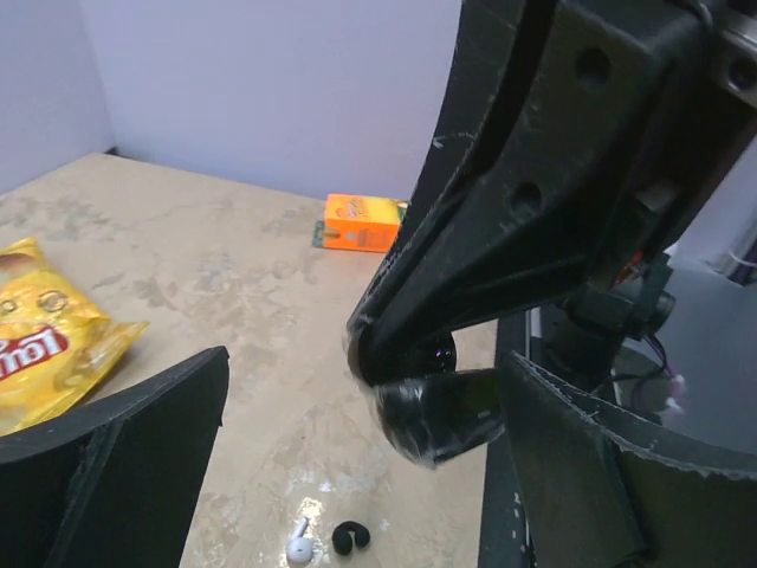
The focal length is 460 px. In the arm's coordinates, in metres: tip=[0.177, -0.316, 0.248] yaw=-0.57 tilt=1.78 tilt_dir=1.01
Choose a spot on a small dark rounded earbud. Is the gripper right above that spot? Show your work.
Small dark rounded earbud: at (340, 537)
Spot straight below the gripper: (360, 363)
Error right in the picture ≈ -0.006 m
Error up in the picture ≈ 0.053 m (measured in the arm's xy plane; from this camera angle, the point appears below the landing spot)
Picture right, in the arm's axes = (cos(yaw), sin(yaw)) = (cos(-0.57), sin(-0.57)) = (0.842, -0.540)
Picture up, in the arm's axes = (-sin(yaw), cos(yaw)) = (0.540, 0.842)
Move = error right * picture right + error up * picture up = -0.006 * (0.842, -0.540) + 0.053 * (0.540, 0.842) = (0.024, 0.048) m
Goal = tip + move = (0.177, -0.316) + (0.024, 0.048) = (0.201, -0.268) m
Distance to move = sqrt(0.024^2 + 0.048^2) = 0.054 m
Lined up (within 0.02 m)? 0.054 >= 0.02, so no
